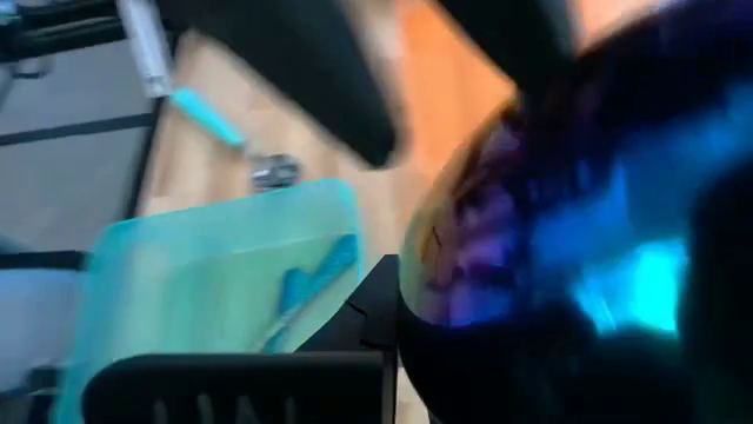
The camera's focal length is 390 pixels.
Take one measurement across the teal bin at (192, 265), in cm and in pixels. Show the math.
Physical size ≈ 21.0 cm
Edges: (77, 330), (359, 235)
Apparent size = √((359 − 77)² + (330 − 235)²) = 298 px
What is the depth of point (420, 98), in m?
0.351
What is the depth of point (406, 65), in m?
0.371
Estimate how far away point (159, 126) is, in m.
0.385
